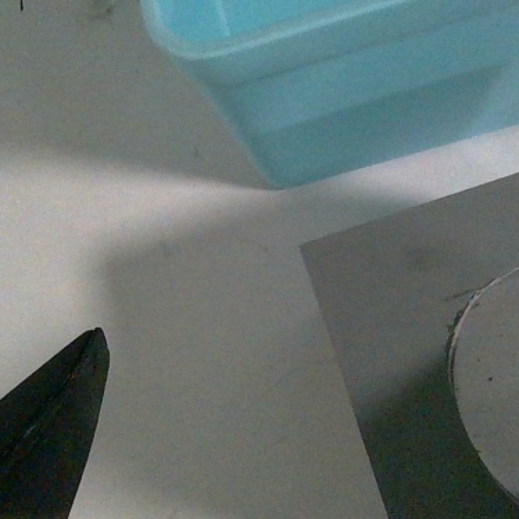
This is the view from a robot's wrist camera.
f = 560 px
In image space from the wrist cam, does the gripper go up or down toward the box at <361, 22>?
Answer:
For the jaws to point directly at the box at <361, 22>, the camera frame direction is up.
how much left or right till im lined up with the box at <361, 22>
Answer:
The left/right displacement of the box at <361, 22> relative to the tool tip is 10 mm to the right.
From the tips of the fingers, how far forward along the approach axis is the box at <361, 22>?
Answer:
Along the gripper's pointing direction, the box at <361, 22> lies ahead of the fingertips by 41 mm.
